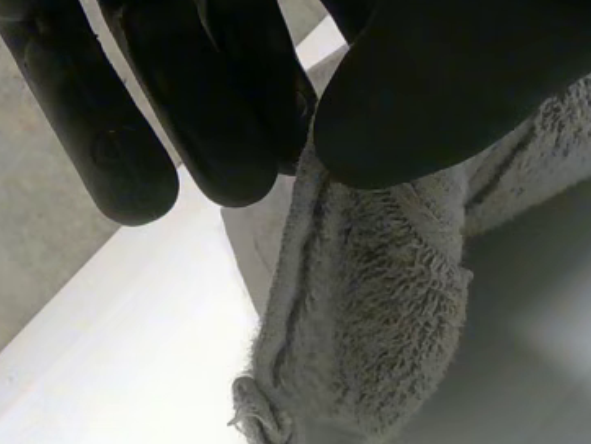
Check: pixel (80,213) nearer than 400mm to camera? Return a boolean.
False
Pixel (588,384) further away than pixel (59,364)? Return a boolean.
False
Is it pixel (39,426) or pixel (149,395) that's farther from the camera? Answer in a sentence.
The more distant is pixel (39,426).
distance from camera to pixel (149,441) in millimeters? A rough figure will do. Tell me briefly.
About 337mm.
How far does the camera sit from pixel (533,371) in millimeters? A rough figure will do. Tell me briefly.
201mm, roughly.
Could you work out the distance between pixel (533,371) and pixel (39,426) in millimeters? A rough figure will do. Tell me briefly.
Roughly 371mm in a straight line.
